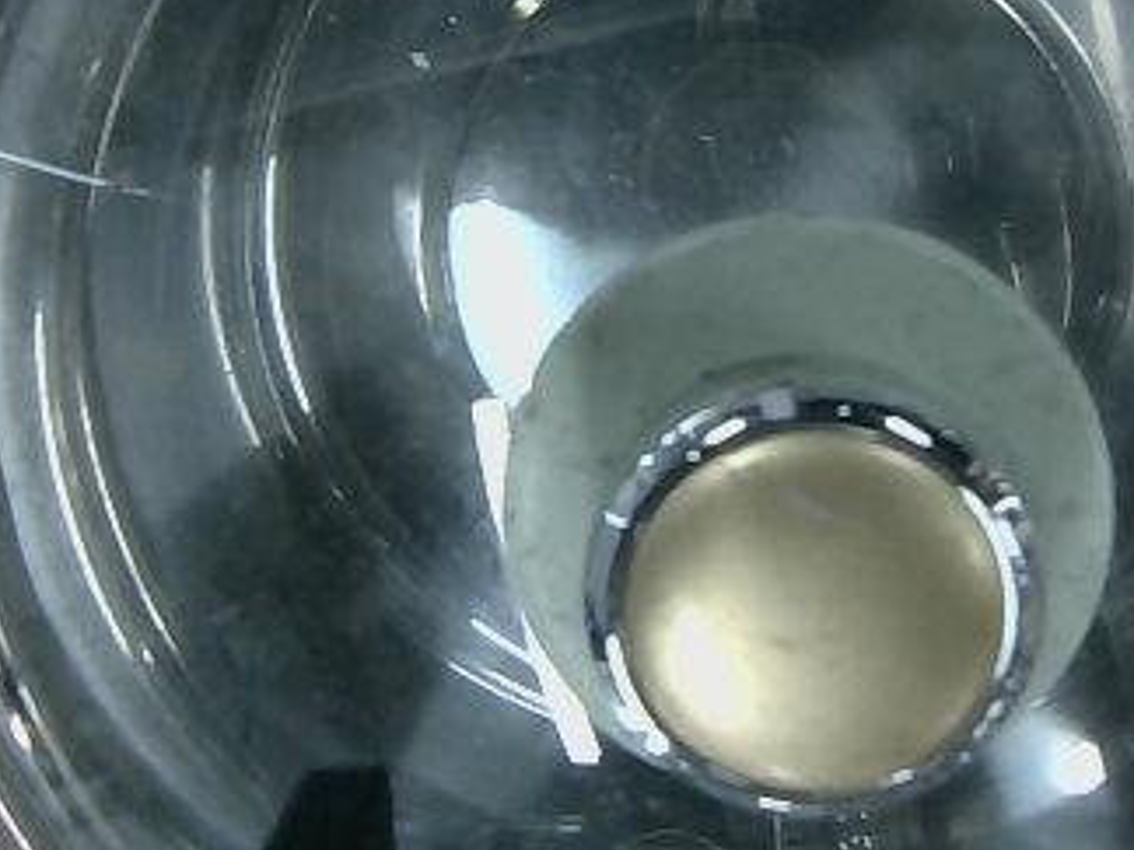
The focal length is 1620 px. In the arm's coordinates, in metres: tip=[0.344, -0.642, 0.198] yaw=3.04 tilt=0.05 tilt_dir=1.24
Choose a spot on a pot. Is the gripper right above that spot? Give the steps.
Pot: pixel (698, 313)
Going straight down, the gripper lands at: (879, 803)
Error right in the image ≈ -0.018 m
Error up in the image ≈ 0.046 m
Image right, in the arm's axes = (cos(yaw), sin(yaw)) = (cos(3.04), sin(3.04)) = (-0.995, 0.101)
Image up, in the arm's axes = (-sin(yaw), cos(yaw)) = (-0.101, -0.995)
Move = error right × image right + error up × image up = -0.018 × (-0.995, 0.101) + 0.046 × (-0.101, -0.995) = (0.013, -0.048) m
Goal = tip + move = (0.344, -0.642) + (0.013, -0.048) = (0.357, -0.690) m
Distance to move = √(0.013² + (-0.048)²) = 0.050 m
Lined up (within 0.02 m)? 0.050 ≥ 0.02, so no
